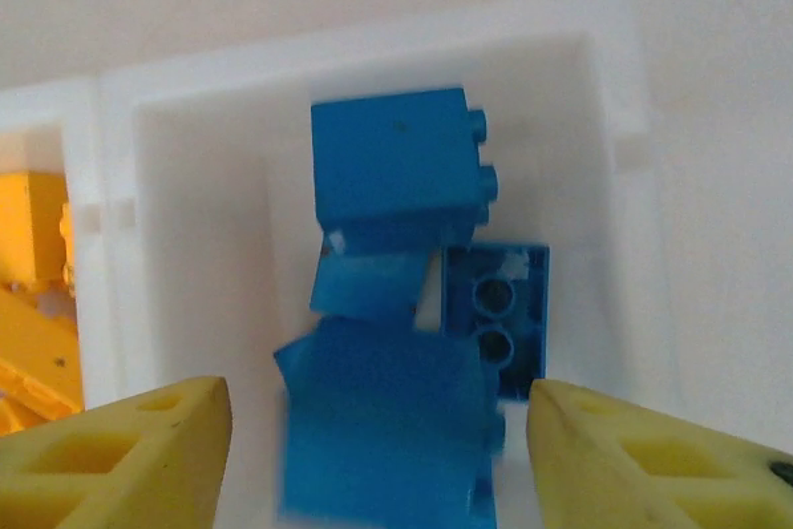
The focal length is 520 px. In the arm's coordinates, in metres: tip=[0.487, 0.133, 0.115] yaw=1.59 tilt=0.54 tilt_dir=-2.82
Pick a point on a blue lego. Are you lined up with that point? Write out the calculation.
Blue lego: pixel (405, 185)
Spot straight below the gripper: (407, 353)
Offset right in the picture: about 0.002 m
Offset up in the picture: about 0.042 m
Picture right, in the arm's axes = (cos(yaw), sin(yaw)) = (cos(1.59), sin(1.59)) = (-0.019, 1.000)
Picture up, in the arm's axes = (-sin(yaw), cos(yaw)) = (-1.000, -0.019)
Move = offset right * picture right + offset up * picture up = 0.002 * (-0.019, 1.000) + 0.042 * (-1.000, -0.019) = (-0.042, 0.001) m
Target = tip + move = (0.487, 0.133) + (-0.042, 0.001) = (0.445, 0.134) m
Distance to move = sqrt((-0.042)^2 + 0.001^2) = 0.042 m
Lined up (within 0.02 m)? 0.042 >= 0.02, so no
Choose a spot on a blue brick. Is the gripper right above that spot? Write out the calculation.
Blue brick: pixel (396, 424)
Spot straight below the gripper: (407, 353)
Offset right in the picture: about 0.001 m
Offset up in the picture: about -0.012 m
Picture right, in the arm's axes = (cos(yaw), sin(yaw)) = (cos(1.59), sin(1.59)) = (-0.019, 1.000)
Picture up, in the arm's axes = (-sin(yaw), cos(yaw)) = (-1.000, -0.019)
Move = offset right * picture right + offset up * picture up = 0.001 * (-0.019, 1.000) + (-0.012) * (-1.000, -0.019) = (0.012, 0.001) m
Target = tip + move = (0.487, 0.133) + (0.012, 0.001) = (0.499, 0.134) m
Distance to move = sqrt(0.012^2 + 0.001^2) = 0.012 m
Lined up (within 0.02 m)? 0.012 < 0.02, so yes
